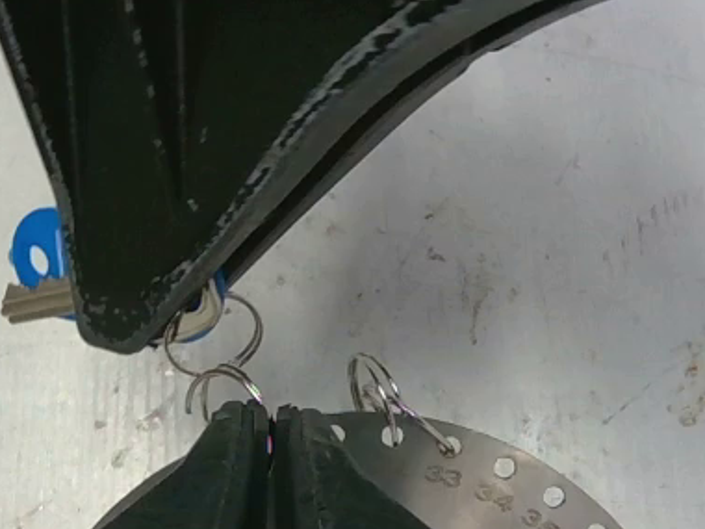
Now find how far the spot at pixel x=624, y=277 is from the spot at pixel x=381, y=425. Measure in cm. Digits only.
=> 7.5
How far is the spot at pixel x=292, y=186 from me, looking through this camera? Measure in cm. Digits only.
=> 11.5
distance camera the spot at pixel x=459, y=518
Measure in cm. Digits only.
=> 19.4
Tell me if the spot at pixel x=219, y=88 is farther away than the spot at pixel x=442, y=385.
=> No.
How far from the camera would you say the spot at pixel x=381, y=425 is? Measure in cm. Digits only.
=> 20.3
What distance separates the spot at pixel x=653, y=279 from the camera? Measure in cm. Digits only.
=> 21.6
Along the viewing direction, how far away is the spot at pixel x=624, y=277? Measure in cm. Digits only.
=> 21.6
